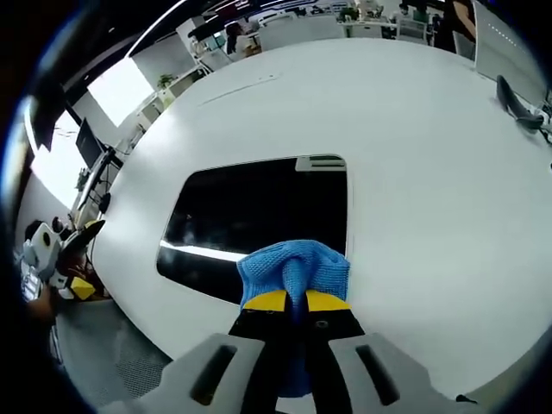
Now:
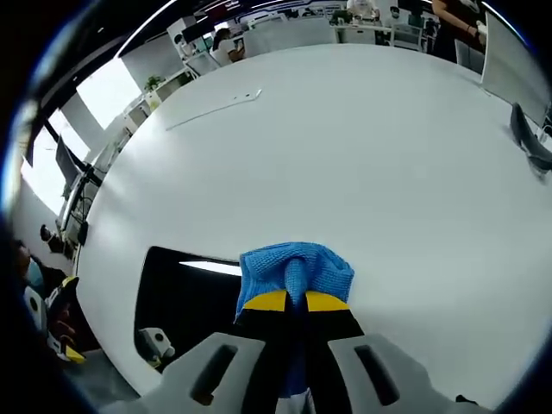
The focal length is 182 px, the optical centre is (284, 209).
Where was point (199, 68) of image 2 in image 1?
[212, 64]
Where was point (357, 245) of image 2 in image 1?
[361, 144]
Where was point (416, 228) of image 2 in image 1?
[403, 138]
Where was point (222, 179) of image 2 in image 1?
[257, 122]
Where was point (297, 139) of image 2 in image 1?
[313, 96]
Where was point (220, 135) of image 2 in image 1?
[250, 101]
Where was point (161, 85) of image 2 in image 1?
[174, 83]
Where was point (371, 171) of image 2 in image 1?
[367, 110]
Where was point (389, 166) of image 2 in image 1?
[380, 108]
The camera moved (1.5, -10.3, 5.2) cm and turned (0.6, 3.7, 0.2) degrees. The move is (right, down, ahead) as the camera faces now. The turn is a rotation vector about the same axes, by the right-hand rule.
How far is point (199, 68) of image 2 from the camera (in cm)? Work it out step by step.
Match in image 1: (212, 64)
Lens distortion: too large to triangulate
Depth ≈ 154.5 cm
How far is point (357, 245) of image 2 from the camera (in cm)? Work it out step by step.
Match in image 1: (361, 144)
Lens distortion: too large to triangulate
Depth ≈ 14.0 cm
